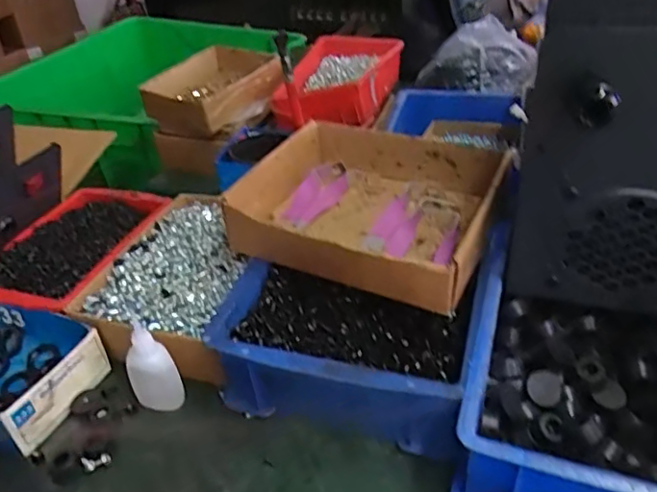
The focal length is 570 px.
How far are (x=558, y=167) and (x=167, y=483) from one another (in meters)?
0.364

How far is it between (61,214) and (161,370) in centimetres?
28.1

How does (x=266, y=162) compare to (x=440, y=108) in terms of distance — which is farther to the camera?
(x=440, y=108)

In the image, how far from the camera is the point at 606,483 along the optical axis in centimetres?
32.2

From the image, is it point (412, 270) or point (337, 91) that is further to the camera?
point (337, 91)

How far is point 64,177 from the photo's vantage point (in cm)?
71.9

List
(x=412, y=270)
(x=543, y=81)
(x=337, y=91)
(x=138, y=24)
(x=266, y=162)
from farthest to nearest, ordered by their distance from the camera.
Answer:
(x=138, y=24) > (x=337, y=91) > (x=266, y=162) > (x=412, y=270) > (x=543, y=81)

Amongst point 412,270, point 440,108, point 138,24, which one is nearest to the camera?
point 412,270

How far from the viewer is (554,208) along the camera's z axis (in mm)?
402

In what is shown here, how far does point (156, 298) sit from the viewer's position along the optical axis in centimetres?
52.0

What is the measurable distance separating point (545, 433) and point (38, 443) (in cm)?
39.2

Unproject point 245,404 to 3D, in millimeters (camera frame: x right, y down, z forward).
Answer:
(-68, 130, 467)

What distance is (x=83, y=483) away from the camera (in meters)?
0.432

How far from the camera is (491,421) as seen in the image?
0.397 m

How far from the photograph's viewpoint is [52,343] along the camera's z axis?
1.768 ft

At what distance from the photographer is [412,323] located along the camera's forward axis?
0.485 m

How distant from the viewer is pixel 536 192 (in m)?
0.400

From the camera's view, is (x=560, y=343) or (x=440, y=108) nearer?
(x=560, y=343)

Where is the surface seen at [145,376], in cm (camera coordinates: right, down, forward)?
(-14.9, 10.6, 46.3)

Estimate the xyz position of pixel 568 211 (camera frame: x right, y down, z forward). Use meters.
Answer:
(0.169, -0.024, 0.400)

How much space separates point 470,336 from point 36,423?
34.8 cm

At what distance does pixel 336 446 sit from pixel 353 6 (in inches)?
104.24

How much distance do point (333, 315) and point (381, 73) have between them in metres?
0.413
